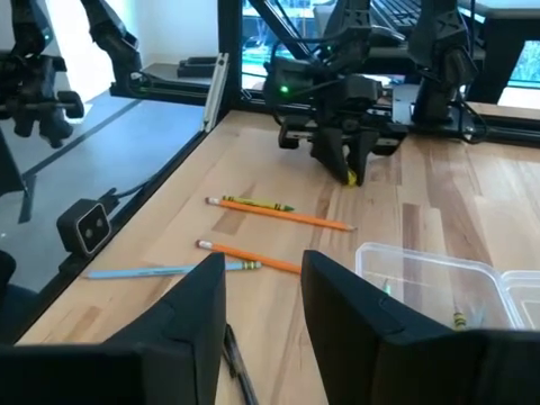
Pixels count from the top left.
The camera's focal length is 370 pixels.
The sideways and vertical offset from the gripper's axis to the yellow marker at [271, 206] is 4.3 cm right and 10.9 cm down.
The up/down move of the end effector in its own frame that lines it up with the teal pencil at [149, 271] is 14.2 cm down.
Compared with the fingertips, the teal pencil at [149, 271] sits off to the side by 9.2 cm left.
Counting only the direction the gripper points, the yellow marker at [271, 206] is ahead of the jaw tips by 33.2 cm.
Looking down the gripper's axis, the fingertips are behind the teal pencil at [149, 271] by 23.1 cm.
